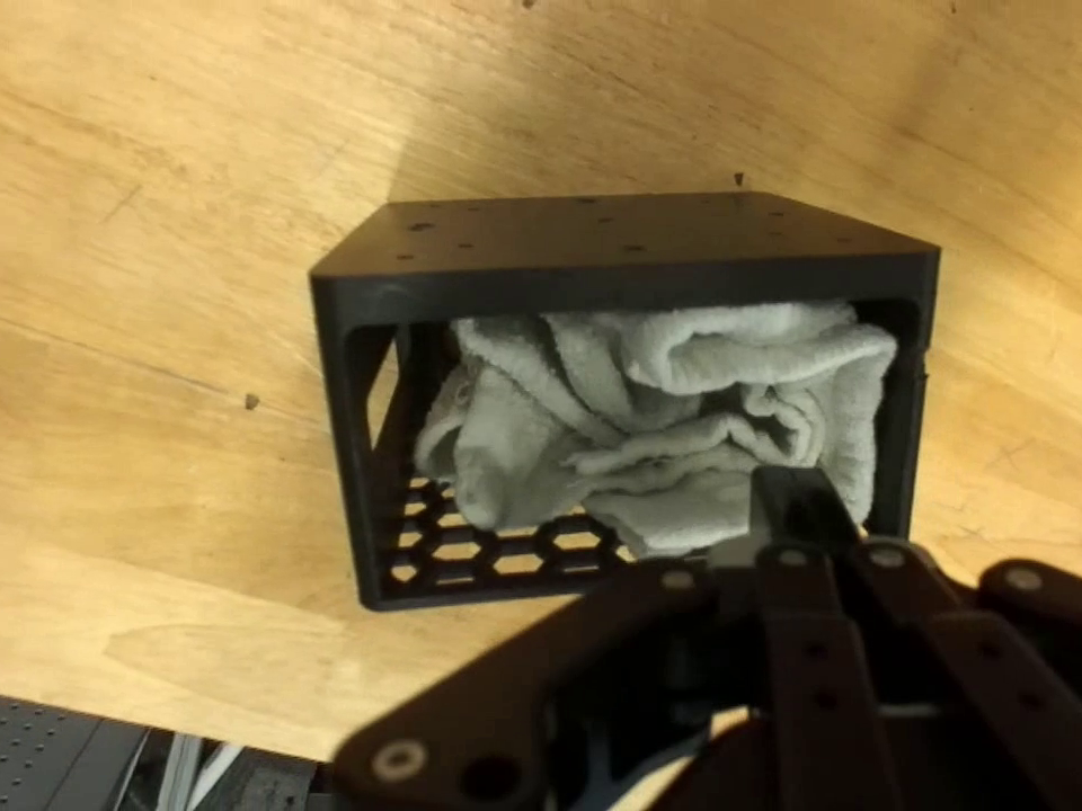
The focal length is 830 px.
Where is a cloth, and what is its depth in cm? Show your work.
Position in the image: (657, 421)
Opposite edges: (415, 444), (874, 422)
Span in pixels = √((874 − 415)² + (444 − 422)²) = 460 px
Real span ≈ 12.4 cm
Distance from the camera = focal length × real span ÷ span in pixels = 830 × 12.4 ÷ 460 = 22.4 cm
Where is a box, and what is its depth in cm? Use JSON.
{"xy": [618, 287], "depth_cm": 16.9}
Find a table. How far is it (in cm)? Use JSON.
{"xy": [142, 506], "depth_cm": 30.7}
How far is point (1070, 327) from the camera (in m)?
0.346
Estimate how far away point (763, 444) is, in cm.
19.9
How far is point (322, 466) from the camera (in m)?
0.313
